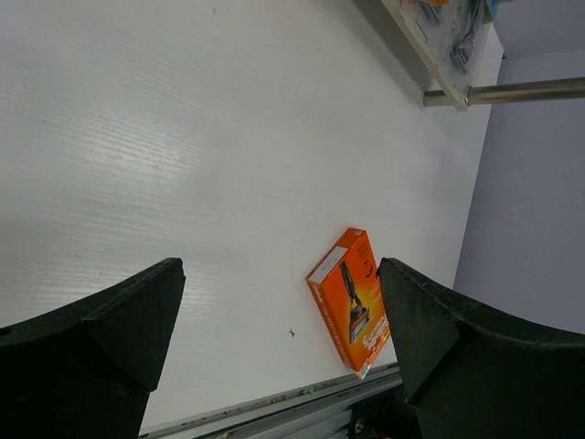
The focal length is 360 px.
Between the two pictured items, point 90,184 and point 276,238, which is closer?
point 90,184

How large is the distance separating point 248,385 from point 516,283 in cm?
65.5

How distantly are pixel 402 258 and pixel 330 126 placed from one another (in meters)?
0.286

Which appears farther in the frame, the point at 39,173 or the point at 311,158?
the point at 311,158

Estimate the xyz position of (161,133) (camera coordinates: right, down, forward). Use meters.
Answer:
(-0.097, -0.066, 0.260)

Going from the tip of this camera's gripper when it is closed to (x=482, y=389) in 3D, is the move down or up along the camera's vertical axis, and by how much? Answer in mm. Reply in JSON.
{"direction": "down", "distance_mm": 16}

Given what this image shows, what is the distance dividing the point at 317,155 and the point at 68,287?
0.263 meters

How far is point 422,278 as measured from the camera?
115 mm

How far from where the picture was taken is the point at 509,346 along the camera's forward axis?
0.061m

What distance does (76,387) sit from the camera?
0.077 metres

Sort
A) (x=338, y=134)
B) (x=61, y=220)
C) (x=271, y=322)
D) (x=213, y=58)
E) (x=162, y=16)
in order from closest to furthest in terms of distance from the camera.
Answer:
(x=61, y=220)
(x=162, y=16)
(x=213, y=58)
(x=271, y=322)
(x=338, y=134)

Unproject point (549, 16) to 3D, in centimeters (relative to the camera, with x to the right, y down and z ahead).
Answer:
(49.8, -40.6, 69.3)

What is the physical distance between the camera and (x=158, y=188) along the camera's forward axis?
10.43 inches

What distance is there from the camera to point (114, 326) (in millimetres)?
93

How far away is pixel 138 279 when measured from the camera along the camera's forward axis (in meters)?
0.114

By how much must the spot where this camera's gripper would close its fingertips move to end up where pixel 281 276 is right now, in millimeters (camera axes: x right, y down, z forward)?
(-8, 39, 230)

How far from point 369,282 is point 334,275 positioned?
0.277 ft

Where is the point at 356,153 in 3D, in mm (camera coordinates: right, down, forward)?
(77, -89, 446)

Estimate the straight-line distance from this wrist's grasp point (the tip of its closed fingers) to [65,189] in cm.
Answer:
15.9

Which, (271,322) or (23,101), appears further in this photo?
(271,322)

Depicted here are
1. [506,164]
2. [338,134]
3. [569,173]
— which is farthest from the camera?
[506,164]

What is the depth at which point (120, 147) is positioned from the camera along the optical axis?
240 mm

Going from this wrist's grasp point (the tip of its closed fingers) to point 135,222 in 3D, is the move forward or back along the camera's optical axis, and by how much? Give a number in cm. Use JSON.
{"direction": "forward", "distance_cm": 10.7}

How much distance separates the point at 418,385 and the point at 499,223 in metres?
0.813

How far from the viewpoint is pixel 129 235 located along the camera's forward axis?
0.834ft

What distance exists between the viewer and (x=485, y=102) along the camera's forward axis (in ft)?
1.654

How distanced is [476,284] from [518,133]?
13.95 inches
